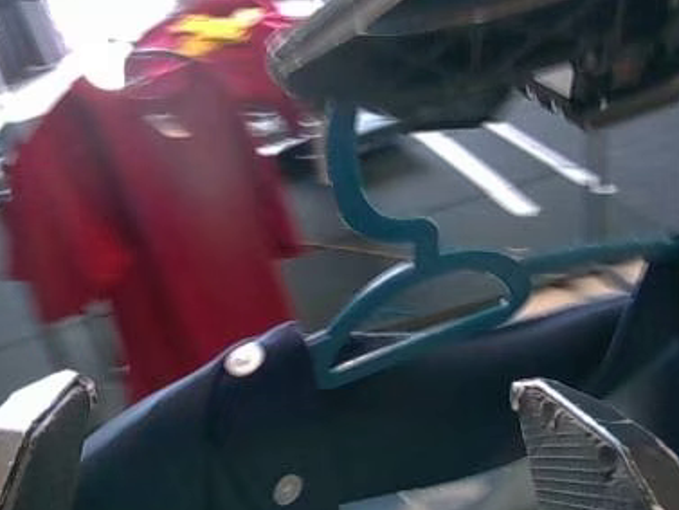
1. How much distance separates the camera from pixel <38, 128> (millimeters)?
Roughly 849 millimeters.
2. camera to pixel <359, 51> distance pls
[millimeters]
Pixel <359, 51> sits about 153 millimeters away.
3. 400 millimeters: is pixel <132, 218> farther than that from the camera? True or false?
True
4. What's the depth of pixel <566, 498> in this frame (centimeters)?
Somewhere near 9.7 centimeters.
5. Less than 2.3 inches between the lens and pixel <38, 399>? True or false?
False
